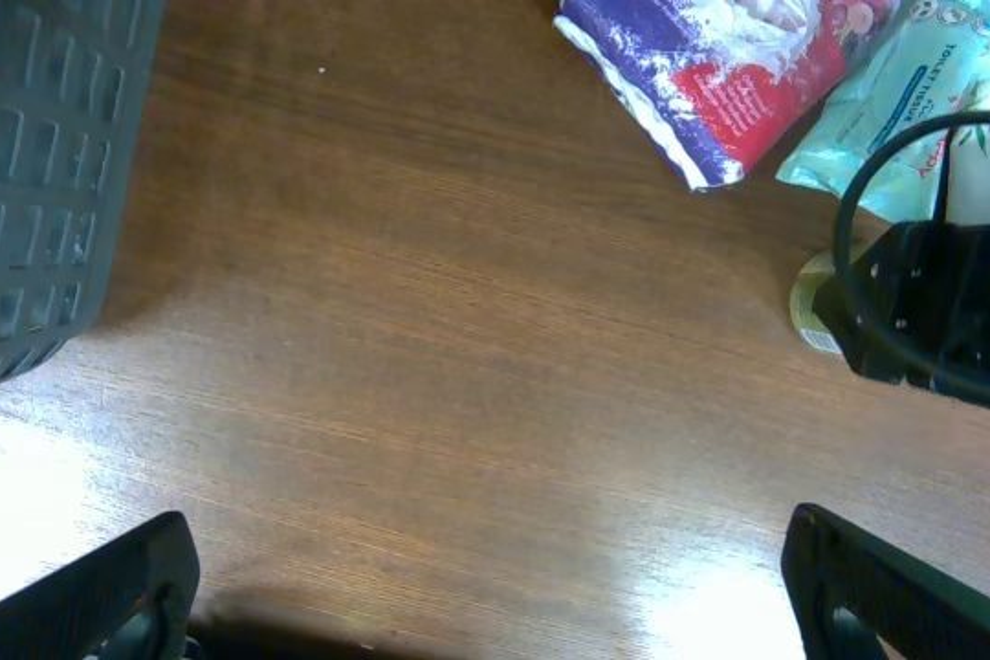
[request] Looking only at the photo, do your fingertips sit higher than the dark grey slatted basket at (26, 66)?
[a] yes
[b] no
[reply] b
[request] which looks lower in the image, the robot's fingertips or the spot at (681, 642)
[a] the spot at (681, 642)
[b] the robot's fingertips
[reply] a
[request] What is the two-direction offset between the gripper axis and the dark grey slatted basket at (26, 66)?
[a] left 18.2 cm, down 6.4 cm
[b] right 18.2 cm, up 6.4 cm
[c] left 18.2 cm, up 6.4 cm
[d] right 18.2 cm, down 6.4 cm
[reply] c
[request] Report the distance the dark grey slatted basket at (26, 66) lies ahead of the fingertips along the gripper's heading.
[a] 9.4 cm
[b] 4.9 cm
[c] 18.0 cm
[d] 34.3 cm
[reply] c
